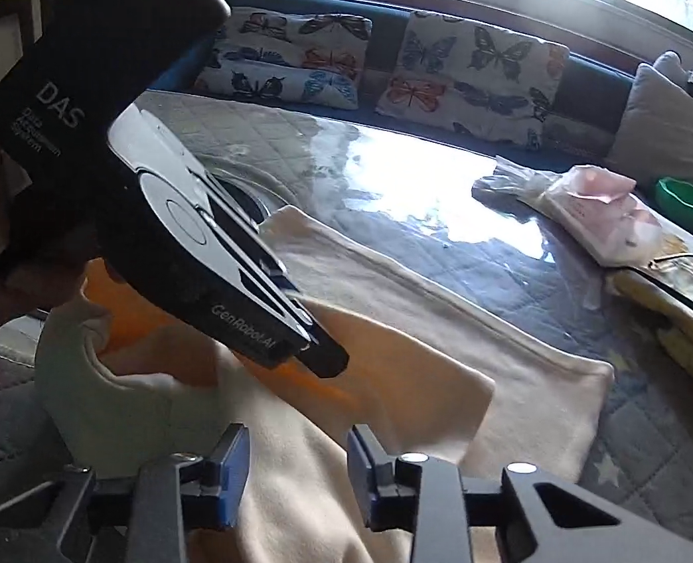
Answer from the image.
### Can you tell how far the spot at 99,125 is from the camera? (in metres) Number only.
0.12

### From the camera's point of view, is the spot at 138,534 more than 0.04 metres away? Yes or no?
yes

### What's the 3D distance the spot at 99,125 to the spot at 306,65? (in metres) Number only.
1.82

### The spot at 374,39 — depth? (in metres) Number only.
1.78

### Can you tell how far the spot at 306,65 is from the camera? (in metres) Number only.
1.76

### Let me know the depth of the spot at 340,99. (in metres) Number only.
1.71

### Find the distance between the spot at 138,534 and the spot at 258,62. (in metres) Number only.
1.91

### Order the spot at 266,168 and the spot at 258,62 by distance to the camera: which is closest?
spot at 266,168

